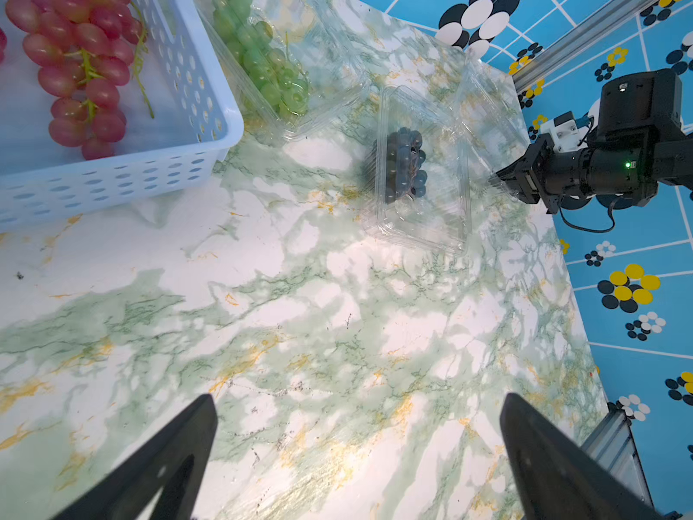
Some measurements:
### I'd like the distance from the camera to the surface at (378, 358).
0.320 metres.

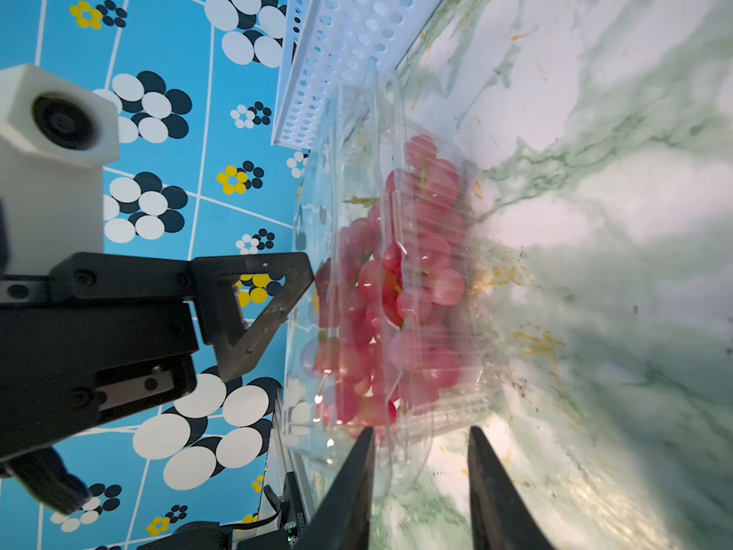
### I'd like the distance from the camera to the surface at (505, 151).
0.143 metres.

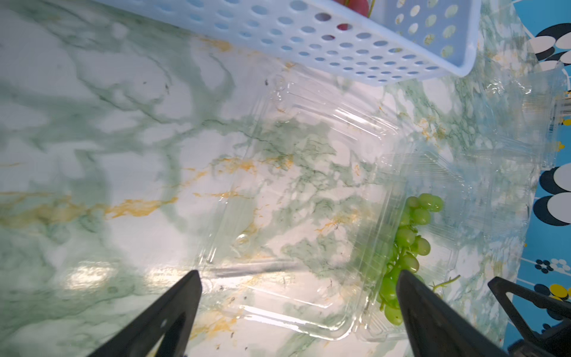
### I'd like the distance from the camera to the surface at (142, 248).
0.136 metres.

